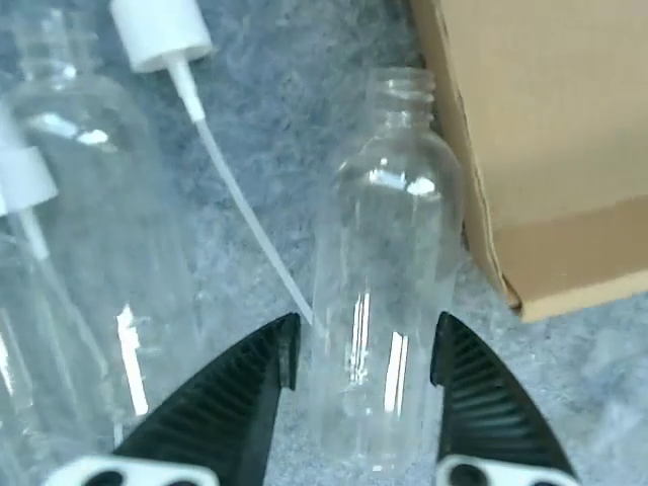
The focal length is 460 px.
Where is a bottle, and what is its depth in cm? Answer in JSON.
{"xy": [389, 254], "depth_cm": 15.8}
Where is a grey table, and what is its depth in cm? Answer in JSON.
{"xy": [608, 406], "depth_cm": 17.5}
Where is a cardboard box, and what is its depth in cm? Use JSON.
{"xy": [537, 122], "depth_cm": 14.4}
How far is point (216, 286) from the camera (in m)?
0.162
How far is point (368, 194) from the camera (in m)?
0.152
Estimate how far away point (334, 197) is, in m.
0.152
